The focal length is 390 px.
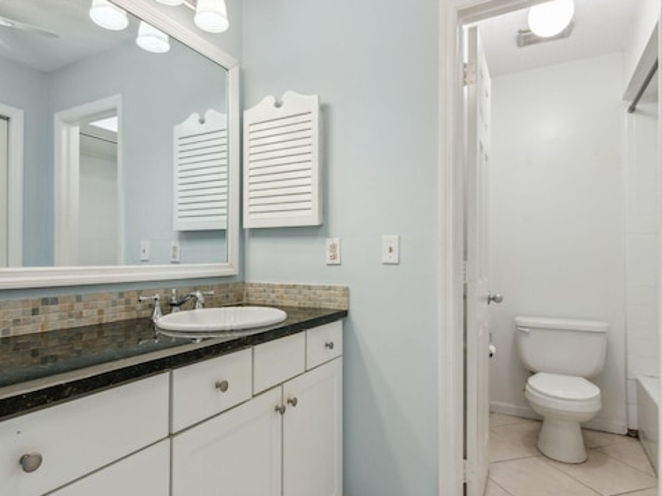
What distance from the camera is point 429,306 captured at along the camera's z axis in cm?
152

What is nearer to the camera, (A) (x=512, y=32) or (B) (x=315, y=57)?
(B) (x=315, y=57)

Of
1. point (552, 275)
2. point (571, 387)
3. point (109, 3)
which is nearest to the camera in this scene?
point (109, 3)

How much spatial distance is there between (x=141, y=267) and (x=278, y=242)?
612mm

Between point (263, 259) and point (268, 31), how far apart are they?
1.09 metres

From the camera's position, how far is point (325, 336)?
1524 mm

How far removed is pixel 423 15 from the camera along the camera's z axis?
1.56 m

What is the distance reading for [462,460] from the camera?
1521 millimetres

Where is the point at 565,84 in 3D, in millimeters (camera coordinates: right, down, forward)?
(1560, -1080, 2716)

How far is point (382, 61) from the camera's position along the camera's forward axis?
1.64 metres

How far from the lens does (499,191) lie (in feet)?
9.41

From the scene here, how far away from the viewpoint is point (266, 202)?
181 cm

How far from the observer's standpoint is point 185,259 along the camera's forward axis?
65.0 inches

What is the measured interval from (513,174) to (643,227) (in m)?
0.83

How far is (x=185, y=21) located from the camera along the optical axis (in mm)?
1697

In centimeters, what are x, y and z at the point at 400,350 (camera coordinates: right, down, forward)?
(27, 41, 157)

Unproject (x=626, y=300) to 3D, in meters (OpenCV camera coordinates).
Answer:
(1.85, 0.33, 2.51)

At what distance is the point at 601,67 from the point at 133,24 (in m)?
2.75

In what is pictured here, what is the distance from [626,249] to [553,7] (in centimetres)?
154

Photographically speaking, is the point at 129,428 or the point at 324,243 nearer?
the point at 129,428

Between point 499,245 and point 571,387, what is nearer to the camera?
point 571,387

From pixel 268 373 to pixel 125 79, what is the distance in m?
1.17

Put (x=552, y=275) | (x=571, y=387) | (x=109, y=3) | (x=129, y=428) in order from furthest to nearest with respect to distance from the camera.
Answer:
(x=552, y=275)
(x=571, y=387)
(x=109, y=3)
(x=129, y=428)
